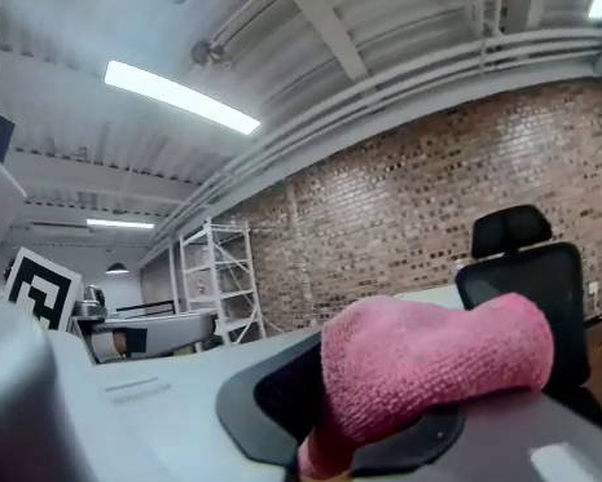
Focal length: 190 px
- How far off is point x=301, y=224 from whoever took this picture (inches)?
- approximately 90.9 inches
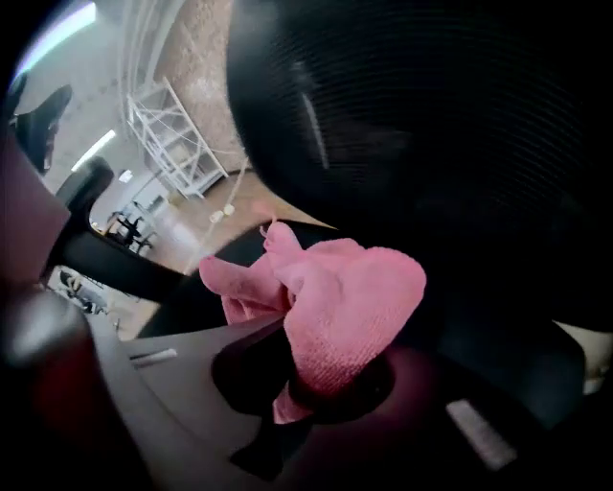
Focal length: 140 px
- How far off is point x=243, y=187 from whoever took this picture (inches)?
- approximately 61.1 inches
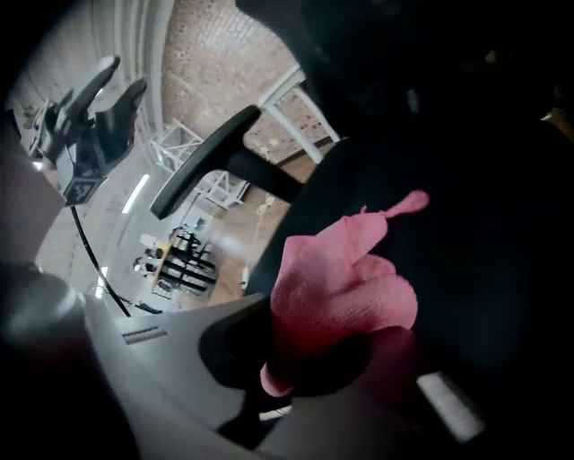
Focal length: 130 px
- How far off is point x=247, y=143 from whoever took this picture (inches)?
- approximately 71.7 inches
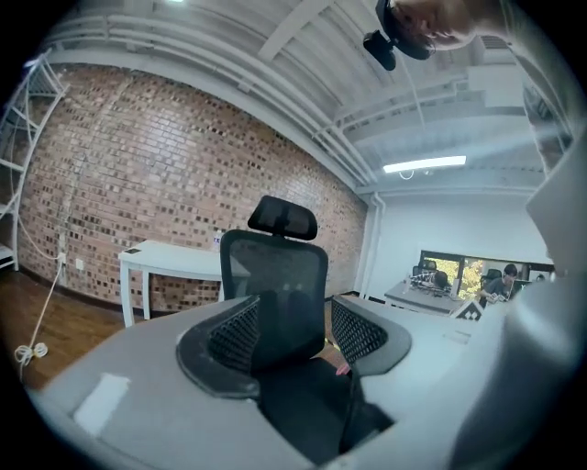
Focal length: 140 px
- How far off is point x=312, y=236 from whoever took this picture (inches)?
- approximately 28.2 inches
